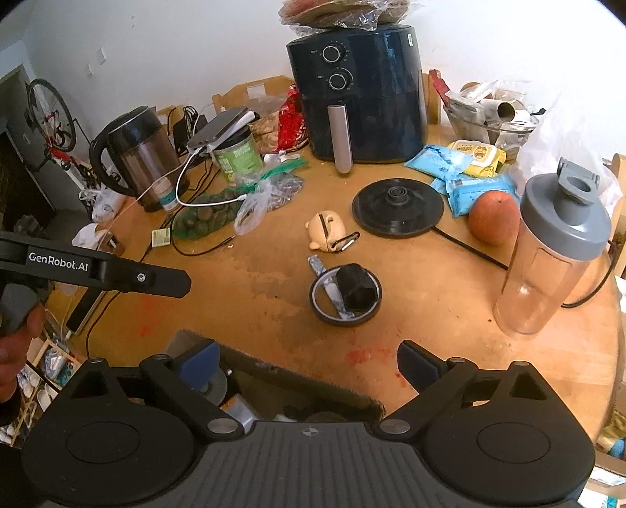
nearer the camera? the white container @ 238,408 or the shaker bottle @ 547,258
the shaker bottle
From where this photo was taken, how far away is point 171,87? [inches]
around 39.5 inches
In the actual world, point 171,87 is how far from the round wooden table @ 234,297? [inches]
around 45.2 inches
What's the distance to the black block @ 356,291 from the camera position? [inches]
around 13.1 inches
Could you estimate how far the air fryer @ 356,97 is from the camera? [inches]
around 18.1 inches
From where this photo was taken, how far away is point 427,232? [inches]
around 16.4 inches
